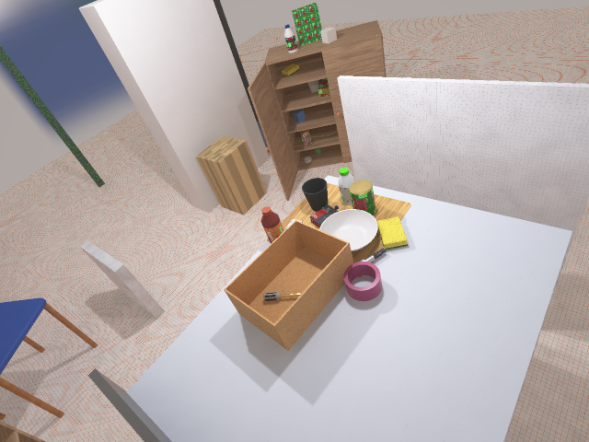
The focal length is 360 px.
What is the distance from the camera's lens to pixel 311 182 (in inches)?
50.59

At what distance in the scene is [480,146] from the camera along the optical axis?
46.07 inches

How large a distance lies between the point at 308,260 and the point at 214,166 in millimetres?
1519

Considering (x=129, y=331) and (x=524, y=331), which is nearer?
(x=524, y=331)

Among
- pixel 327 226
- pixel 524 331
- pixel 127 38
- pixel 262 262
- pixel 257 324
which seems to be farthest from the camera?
pixel 127 38

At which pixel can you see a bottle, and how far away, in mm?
(271, 224), 1152 mm

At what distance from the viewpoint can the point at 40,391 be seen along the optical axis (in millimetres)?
1999

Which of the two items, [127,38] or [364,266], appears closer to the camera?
[364,266]

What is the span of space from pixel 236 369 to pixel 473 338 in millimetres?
575

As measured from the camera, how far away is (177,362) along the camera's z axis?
98.4 cm

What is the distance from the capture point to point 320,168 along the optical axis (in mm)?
2874

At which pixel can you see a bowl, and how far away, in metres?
(352, 227), 1.178 metres

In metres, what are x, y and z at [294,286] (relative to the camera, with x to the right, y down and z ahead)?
(-0.001, 0.194, 1.065)

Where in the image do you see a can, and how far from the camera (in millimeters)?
(363, 196), 1134 millimeters

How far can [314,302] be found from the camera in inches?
37.04

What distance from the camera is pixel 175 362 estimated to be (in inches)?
38.79

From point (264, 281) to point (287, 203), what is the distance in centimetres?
160.2

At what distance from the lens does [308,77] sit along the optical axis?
2.440 meters

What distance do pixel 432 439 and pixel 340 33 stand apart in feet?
7.801

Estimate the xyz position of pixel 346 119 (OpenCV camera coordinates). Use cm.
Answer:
(20.6, -40.3, 143.4)
